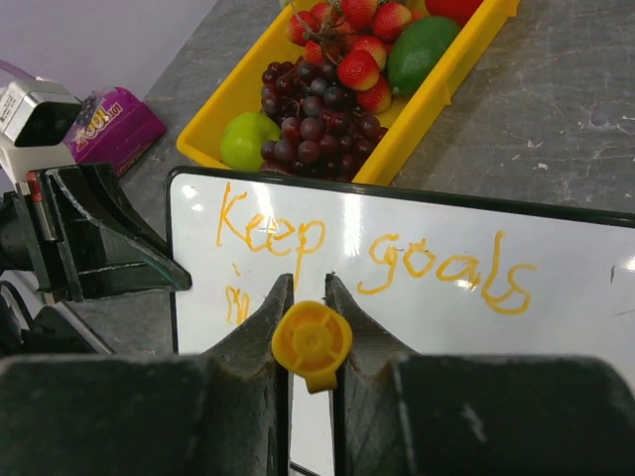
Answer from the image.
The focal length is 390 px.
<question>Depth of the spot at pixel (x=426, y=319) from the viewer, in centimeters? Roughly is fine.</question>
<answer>approx. 21 cm</answer>
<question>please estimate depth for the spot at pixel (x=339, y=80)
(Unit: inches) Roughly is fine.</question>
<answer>approx. 15 in</answer>
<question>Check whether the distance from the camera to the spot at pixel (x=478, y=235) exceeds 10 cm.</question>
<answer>yes</answer>
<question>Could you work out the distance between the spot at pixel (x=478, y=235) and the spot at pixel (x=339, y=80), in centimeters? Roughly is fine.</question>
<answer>approx. 26 cm</answer>
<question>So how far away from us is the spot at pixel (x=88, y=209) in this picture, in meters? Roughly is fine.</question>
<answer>approx. 0.27 m</answer>
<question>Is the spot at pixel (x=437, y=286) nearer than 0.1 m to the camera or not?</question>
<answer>no</answer>
